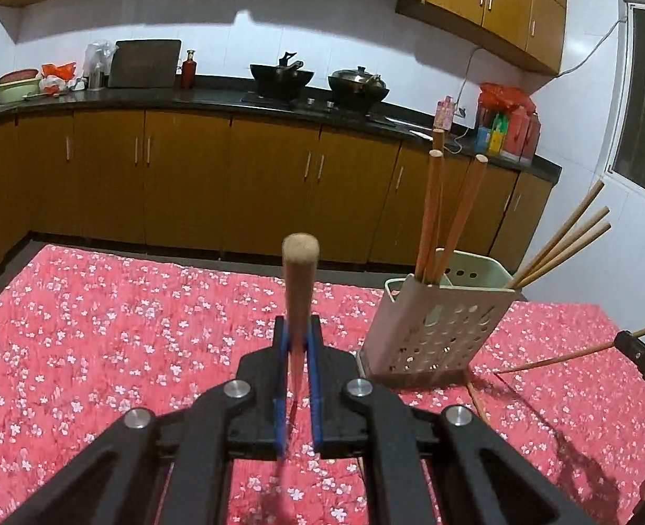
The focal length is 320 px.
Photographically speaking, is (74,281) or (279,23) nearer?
(74,281)

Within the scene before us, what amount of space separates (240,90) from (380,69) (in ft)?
2.77

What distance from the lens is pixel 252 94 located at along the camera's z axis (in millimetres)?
1486

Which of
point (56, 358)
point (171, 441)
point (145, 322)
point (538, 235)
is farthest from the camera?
point (538, 235)

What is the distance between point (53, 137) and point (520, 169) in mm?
2466

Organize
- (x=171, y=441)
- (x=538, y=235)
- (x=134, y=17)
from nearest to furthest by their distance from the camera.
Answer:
(x=171, y=441)
(x=134, y=17)
(x=538, y=235)

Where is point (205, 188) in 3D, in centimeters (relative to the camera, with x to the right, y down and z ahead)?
(-51.5, -32.6, 133.5)

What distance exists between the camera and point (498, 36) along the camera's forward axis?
131.8 centimetres

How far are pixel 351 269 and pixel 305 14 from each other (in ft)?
4.88

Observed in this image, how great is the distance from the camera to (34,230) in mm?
1229

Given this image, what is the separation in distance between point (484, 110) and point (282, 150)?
1.48m

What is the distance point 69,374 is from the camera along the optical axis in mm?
233

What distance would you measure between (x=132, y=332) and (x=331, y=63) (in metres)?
1.82

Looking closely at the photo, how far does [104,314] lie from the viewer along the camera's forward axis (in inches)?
12.28

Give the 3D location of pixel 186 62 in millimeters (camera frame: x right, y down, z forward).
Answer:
(-729, -1099, 1405)

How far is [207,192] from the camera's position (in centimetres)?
134.7

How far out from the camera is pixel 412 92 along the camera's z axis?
1779 millimetres

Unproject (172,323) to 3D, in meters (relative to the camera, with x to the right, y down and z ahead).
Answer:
(-0.171, 0.072, 0.336)

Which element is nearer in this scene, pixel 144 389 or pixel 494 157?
pixel 144 389

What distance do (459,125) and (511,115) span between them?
396 millimetres

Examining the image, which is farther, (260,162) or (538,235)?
(538,235)

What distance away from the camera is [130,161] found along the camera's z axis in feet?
3.91

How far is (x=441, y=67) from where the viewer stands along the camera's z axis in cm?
171.1
